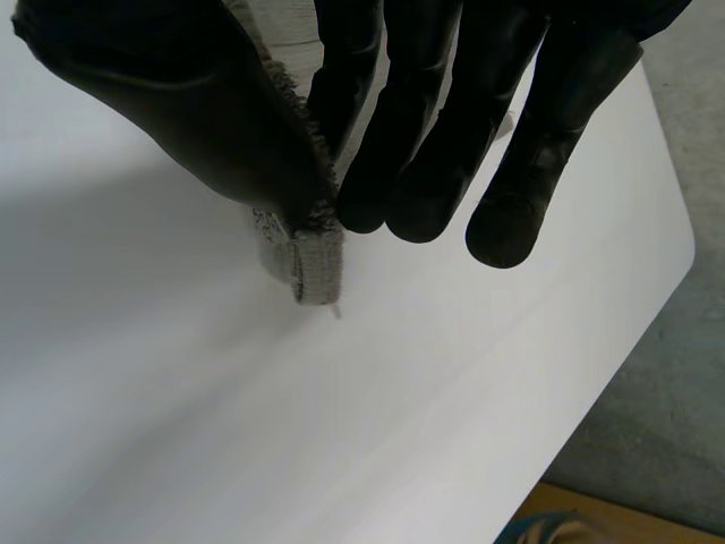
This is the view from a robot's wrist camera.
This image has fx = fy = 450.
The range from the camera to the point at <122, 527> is 19.0 centimetres.
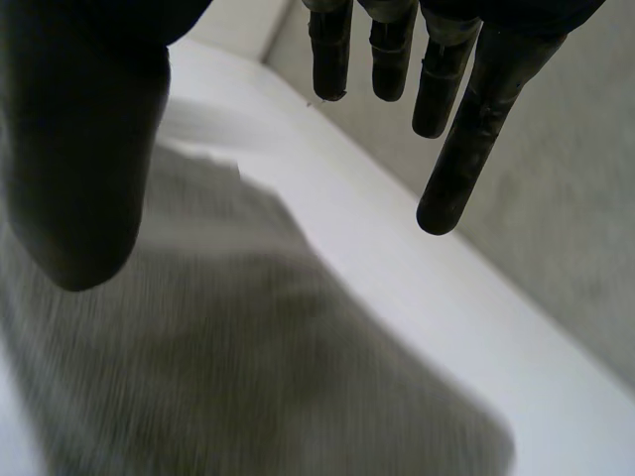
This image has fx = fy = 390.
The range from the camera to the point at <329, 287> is 37.7 centimetres.
